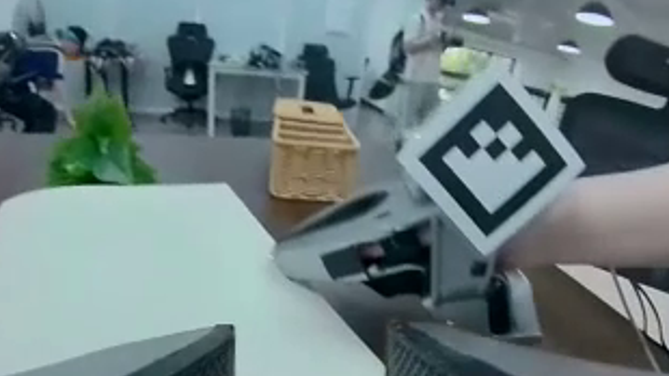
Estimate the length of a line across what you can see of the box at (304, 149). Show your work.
Real size: about 12.6 cm
Endpoints: (272, 148), (358, 153)
Size in pixels = sqrt((358 - 272)^2 + (153 - 148)^2) = 86 px
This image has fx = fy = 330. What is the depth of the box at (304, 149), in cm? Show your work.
Depth = focal length * real size / size in pixels = 330 * 12.6 / 86 = 48.3 cm
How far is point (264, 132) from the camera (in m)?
3.69
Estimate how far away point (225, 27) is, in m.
3.83
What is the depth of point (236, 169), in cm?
57.9
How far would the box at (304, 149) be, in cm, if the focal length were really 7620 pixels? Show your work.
Depth = focal length * real size / size in pixels = 7620 * 12.6 / 86 = 1116.4 cm
